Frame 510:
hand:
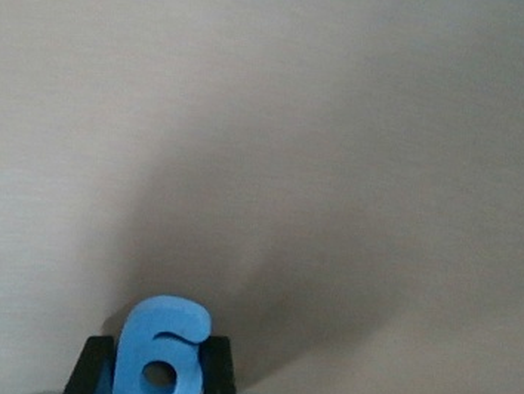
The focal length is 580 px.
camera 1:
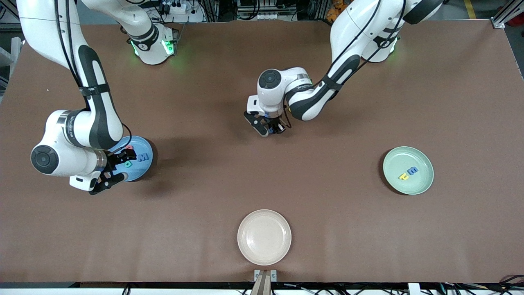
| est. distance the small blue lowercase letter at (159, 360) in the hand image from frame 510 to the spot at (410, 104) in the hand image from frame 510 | 3.7 inches |
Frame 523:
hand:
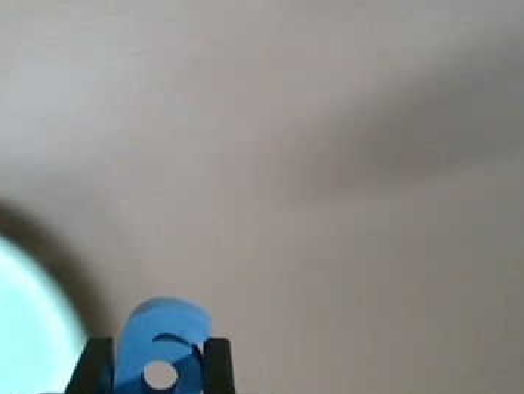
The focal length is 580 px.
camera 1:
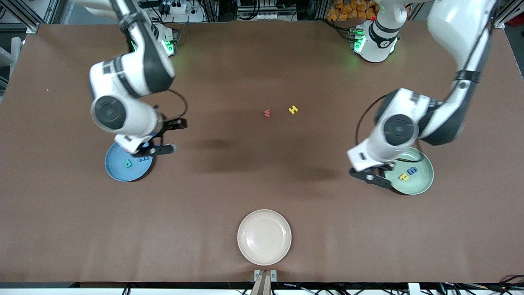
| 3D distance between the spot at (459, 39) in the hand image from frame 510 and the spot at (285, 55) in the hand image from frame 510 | 1.7 inches |
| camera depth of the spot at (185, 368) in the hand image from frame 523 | 5.8 inches |
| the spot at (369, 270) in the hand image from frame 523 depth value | 12.5 inches |
